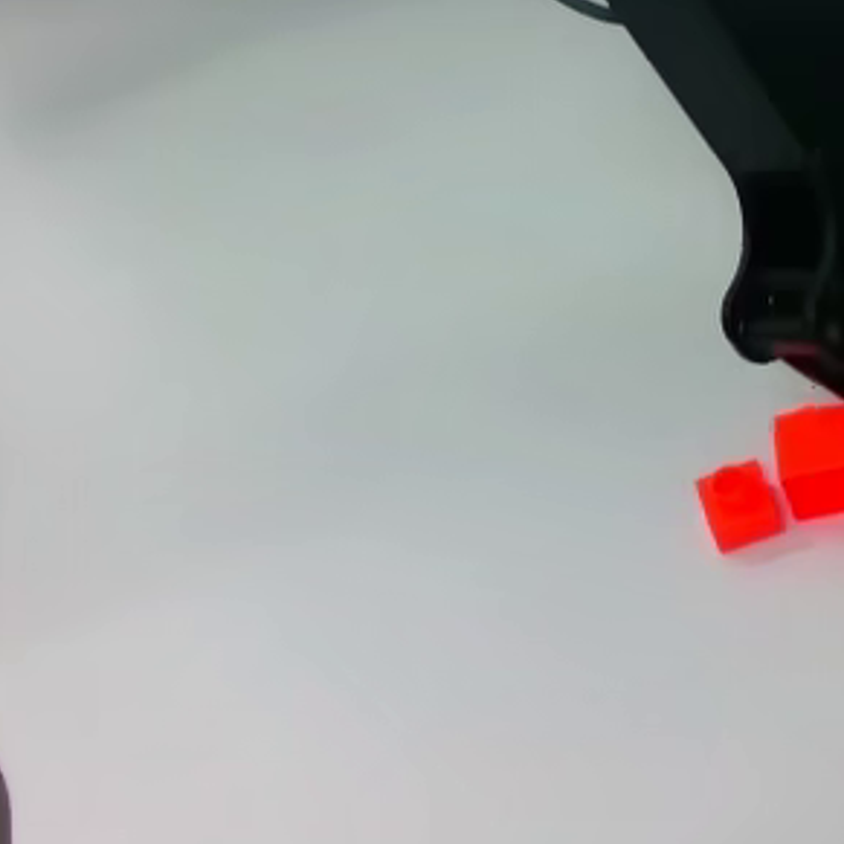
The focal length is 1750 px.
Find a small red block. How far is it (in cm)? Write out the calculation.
Pixel: (738, 497)
Edges: (727, 469), (753, 539)
Apparent span = sqrt((753 - 727)^2 + (539 - 469)^2) = 75 px
Actual span ≈ 1.7 cm
Distance = focal length * actual span / apparent span = 1750 * 1.7 / 75 = 39.7 cm
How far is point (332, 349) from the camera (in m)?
0.504
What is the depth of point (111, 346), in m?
0.545
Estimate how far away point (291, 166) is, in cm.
58.0
